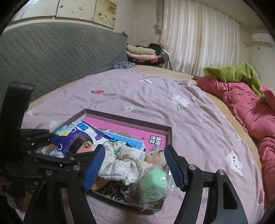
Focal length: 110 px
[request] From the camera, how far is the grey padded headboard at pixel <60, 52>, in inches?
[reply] 20.4 inches
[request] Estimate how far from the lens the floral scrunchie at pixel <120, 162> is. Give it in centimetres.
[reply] 13.0 centimetres
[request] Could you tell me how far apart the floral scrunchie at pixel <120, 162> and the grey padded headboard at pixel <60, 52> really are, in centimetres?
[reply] 85.7 centimetres
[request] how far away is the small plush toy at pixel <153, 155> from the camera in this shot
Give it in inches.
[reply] 7.6 inches
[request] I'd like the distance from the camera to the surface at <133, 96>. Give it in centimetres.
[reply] 49.1 centimetres
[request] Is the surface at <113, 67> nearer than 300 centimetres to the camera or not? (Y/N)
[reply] Y
